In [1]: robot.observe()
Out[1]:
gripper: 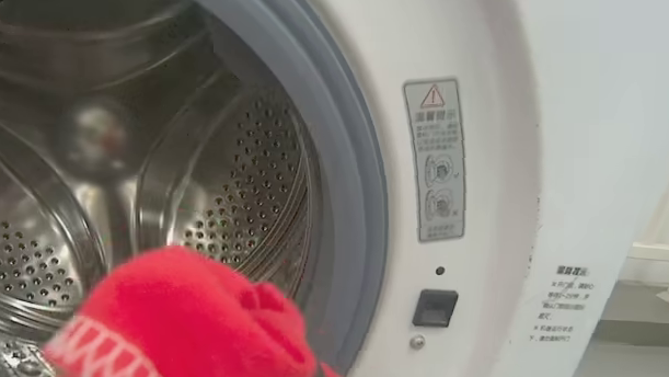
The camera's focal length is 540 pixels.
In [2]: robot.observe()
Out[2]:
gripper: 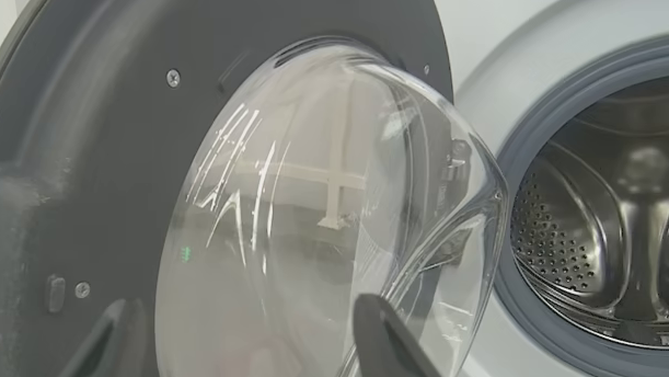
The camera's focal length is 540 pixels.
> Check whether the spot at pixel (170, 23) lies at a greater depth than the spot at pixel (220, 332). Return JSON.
{"estimate": false}
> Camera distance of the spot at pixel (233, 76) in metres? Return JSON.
{"estimate_m": 0.272}
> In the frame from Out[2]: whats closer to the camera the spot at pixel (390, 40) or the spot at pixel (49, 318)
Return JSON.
{"estimate": "spot at pixel (49, 318)"}
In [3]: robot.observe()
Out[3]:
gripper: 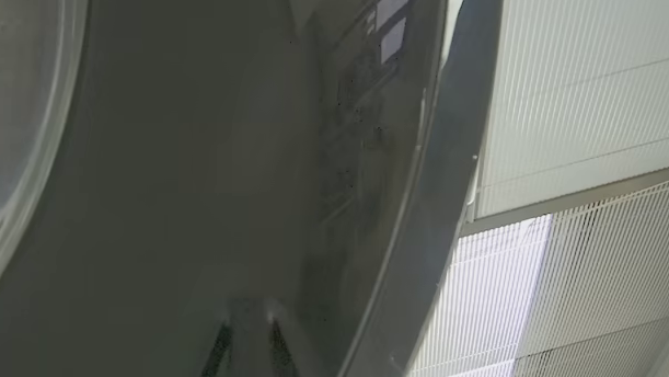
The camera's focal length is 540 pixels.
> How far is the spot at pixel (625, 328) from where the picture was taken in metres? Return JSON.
{"estimate_m": 2.455}
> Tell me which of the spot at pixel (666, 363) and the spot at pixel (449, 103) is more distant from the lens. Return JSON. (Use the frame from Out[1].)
{"estimate": "spot at pixel (666, 363)"}
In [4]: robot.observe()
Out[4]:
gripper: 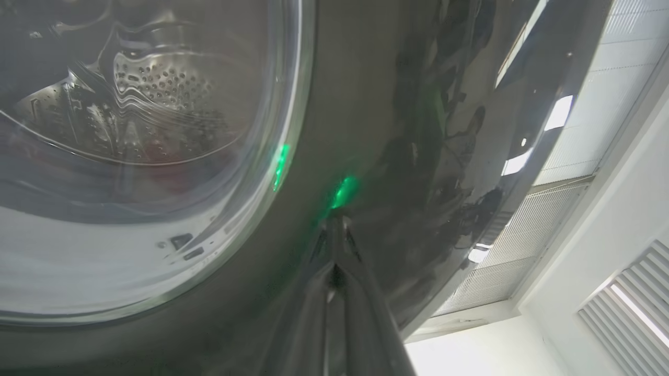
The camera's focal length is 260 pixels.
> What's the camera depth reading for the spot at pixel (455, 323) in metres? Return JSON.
{"estimate_m": 2.367}
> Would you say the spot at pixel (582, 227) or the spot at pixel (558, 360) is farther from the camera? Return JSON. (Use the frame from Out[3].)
{"estimate": "spot at pixel (558, 360)"}
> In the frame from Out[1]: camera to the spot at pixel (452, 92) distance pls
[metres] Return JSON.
{"estimate_m": 0.256}
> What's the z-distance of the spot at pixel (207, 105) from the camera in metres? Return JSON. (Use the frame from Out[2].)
{"estimate_m": 0.261}
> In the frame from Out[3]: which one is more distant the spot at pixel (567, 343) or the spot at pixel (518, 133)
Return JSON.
{"estimate": "spot at pixel (567, 343)"}
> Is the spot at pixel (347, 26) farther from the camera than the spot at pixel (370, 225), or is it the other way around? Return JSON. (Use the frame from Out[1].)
{"estimate": "spot at pixel (370, 225)"}
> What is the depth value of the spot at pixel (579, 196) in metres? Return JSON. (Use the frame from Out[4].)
{"estimate_m": 1.741}
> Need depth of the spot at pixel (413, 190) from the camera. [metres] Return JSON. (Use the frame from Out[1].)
{"estimate_m": 0.270}
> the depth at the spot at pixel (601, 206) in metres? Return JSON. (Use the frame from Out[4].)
{"estimate_m": 1.710}
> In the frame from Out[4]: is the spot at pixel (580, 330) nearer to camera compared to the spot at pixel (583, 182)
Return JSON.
{"estimate": false}
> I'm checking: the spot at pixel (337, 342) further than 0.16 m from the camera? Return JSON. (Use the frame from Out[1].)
{"estimate": true}
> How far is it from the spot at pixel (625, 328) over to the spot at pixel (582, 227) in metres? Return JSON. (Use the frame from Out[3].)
{"estimate_m": 0.742}
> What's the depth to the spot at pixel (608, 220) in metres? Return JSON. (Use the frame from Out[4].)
{"estimate_m": 1.681}
